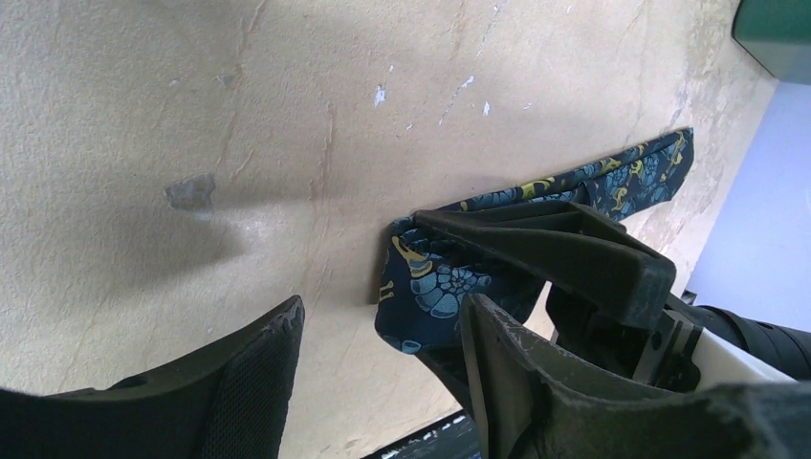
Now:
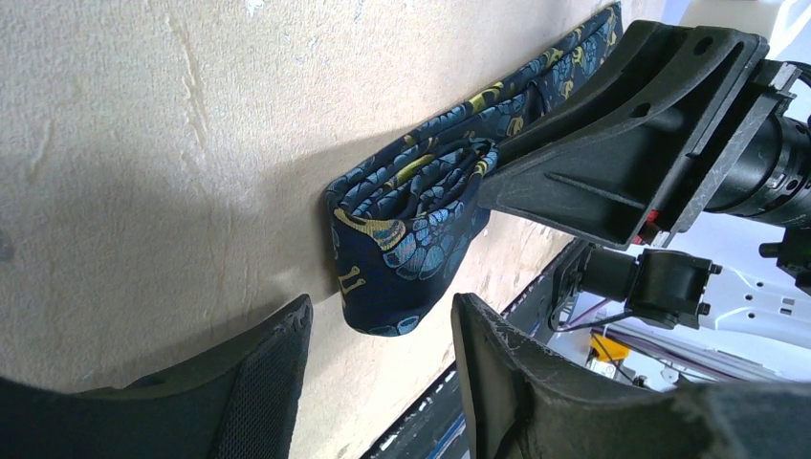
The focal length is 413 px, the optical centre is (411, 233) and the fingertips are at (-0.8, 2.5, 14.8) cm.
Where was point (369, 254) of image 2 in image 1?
[402, 275]
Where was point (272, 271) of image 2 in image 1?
[341, 272]
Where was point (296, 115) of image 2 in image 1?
[387, 172]
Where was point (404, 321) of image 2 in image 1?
[408, 342]
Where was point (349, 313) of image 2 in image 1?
[378, 318]
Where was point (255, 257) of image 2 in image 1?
[333, 260]
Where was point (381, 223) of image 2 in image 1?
[417, 255]
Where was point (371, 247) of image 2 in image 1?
[405, 270]
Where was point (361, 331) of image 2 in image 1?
[379, 335]
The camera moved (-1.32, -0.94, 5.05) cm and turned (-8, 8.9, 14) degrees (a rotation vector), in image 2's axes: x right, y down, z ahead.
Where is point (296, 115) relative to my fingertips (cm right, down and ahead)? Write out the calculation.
Same point in image 1: (387, 172)
Lens distortion: small, but the parallax is too slight for a reliable depth
Depth by eye ≈ 13.5 cm
Right of the camera = (x - centre x) · depth / focal length = (296 - 411) · 13.5 / 413 = -3.8 cm
Down from the camera = (y - centre y) · depth / focal length = (115 - 233) · 13.5 / 413 = -3.9 cm
From the fingertips = (right, down, depth) - fingertips = (-3.8, -3.9, 13.5) - (-0.8, 2.5, 14.8) = (-3.0, -6.4, -1.3) cm
Between the fingers? no
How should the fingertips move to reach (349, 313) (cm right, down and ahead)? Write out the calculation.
Same point in image 1: (378, 318)
Lens distortion: small
Without the rotation = (378, 318) rotated by (8, -8.9, -14) degrees = (329, 274)
Disparity in y = 274 - 313 = -39 px
Pixels from centre = 274 - 233 = 41 px
Depth = (focal length · move down - pixels from centre · move ahead) / disparity = (413 · (-0.94) - 41 · 5.05) / (-39) = (-388.22 - 207.05) / (-39) = -595.27 / (-39) = 15.3 cm
Right of the camera = (x - centre x) · depth / focal length = (349 - 411) · 15.3 / 413 = -2.3 cm
Down from the camera = (y - centre y) · depth / focal length = (313 - 233) · 15.3 / 413 = 3.0 cm
From the fingertips = (right, down, depth) - fingertips = (-2.3, 3.0, 15.3) - (-0.8, 2.5, 14.8) = (-1.5, 0.5, 0.5) cm
Between the fingers? yes
